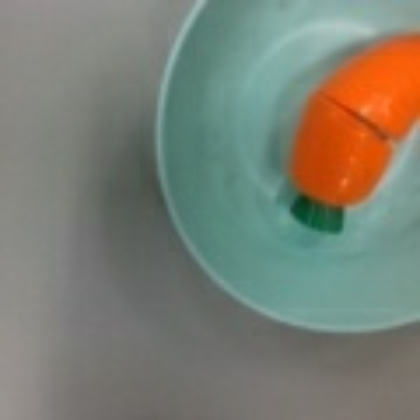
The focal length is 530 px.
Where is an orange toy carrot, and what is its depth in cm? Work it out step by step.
Location: (344, 145)
Edges: (309, 99), (391, 147)
Size in pixels = √((391 - 309)² + (147 - 99)²) = 95 px
True size ≈ 3.2 cm
Depth = focal length × true size / size in pixels = 530 × 3.2 / 95 = 17.9 cm
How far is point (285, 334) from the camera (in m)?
0.238
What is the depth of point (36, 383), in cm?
23.2
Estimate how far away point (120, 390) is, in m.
0.236
